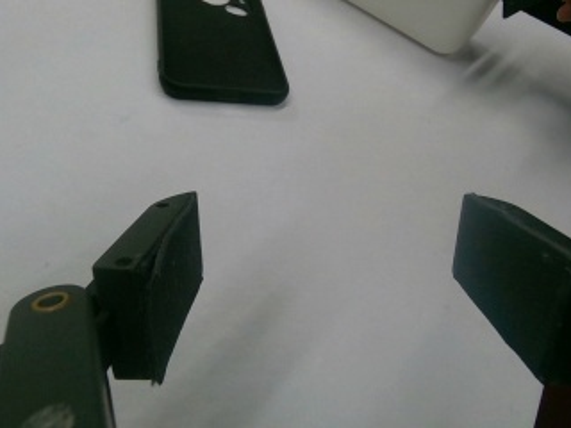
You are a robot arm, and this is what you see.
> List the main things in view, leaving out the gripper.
black phone case, part of a white object, white surface
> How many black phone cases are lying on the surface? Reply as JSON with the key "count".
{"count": 1}
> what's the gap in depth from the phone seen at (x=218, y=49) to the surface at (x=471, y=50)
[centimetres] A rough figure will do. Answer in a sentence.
The gap is 11 cm.
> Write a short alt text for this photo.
Open robot gripper over a white surface
